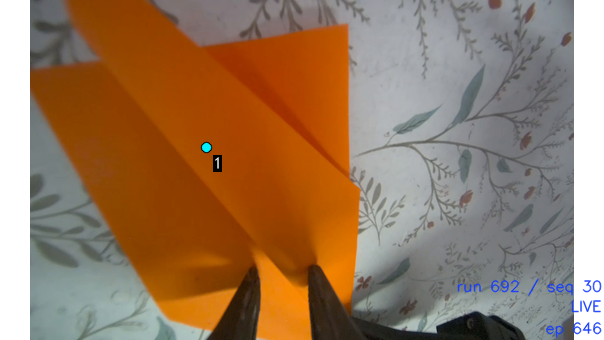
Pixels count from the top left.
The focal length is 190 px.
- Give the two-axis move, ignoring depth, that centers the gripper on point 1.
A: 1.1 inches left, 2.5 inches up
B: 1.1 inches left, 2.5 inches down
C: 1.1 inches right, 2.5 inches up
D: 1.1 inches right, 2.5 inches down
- A
